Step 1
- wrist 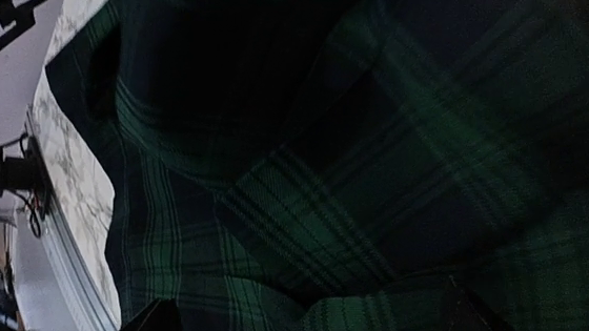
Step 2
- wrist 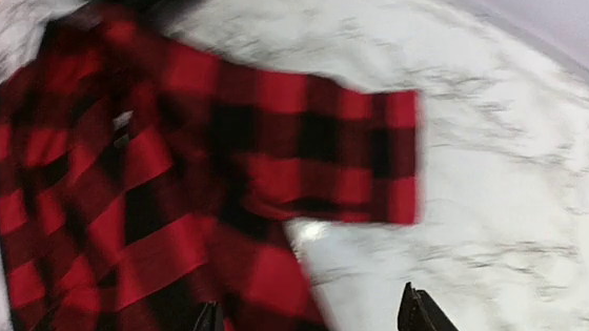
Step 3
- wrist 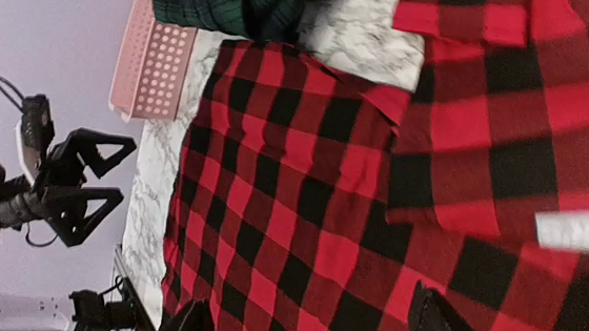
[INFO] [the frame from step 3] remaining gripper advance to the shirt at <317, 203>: 19.5 cm
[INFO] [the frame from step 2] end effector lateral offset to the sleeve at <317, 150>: 1.4 cm to the right
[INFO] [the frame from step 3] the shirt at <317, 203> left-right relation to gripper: Right
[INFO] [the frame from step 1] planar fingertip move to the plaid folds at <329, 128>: 1.2 cm to the right and 2.5 cm up
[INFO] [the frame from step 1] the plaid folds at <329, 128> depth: 15.0 cm
